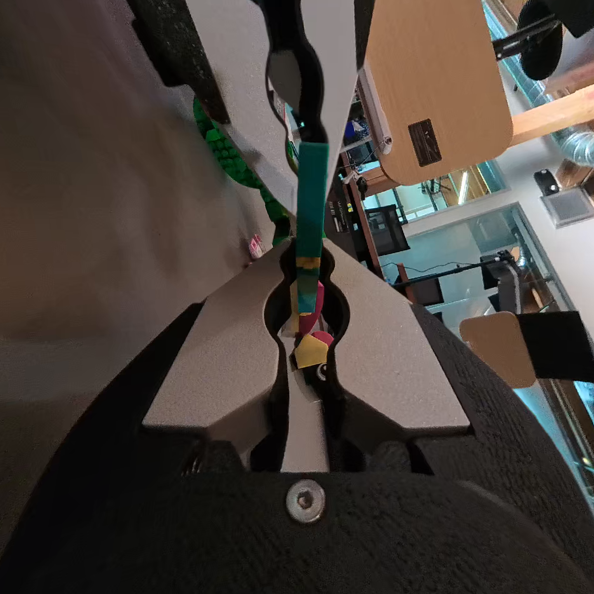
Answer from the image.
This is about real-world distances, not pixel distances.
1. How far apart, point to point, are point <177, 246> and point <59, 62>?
0.095m
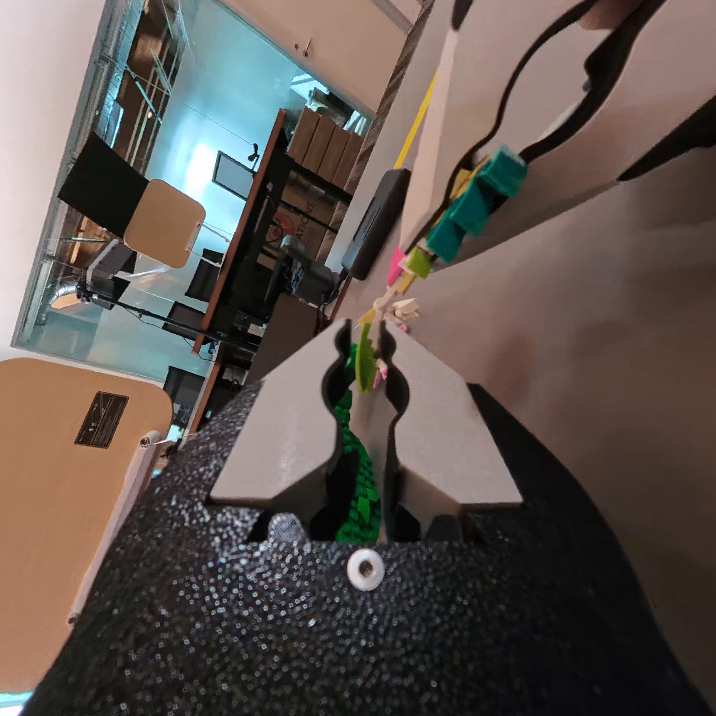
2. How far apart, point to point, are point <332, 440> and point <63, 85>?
4.250m
